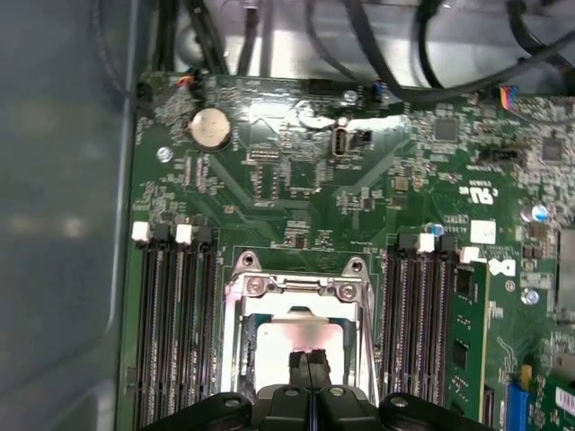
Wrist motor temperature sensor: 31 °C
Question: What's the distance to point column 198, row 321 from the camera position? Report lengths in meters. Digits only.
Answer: 0.182

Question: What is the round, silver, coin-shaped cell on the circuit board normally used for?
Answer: Powering the clock and retaining settings

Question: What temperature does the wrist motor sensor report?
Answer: 31 °C

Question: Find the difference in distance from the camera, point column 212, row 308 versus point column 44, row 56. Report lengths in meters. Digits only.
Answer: 0.064

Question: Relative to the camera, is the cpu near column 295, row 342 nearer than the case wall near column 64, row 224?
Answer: no

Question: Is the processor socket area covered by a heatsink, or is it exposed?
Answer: The processor socket area is exposed, with no heatsink over it.

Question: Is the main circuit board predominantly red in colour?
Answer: No, it is green.

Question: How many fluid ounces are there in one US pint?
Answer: 16 US fluid ounces

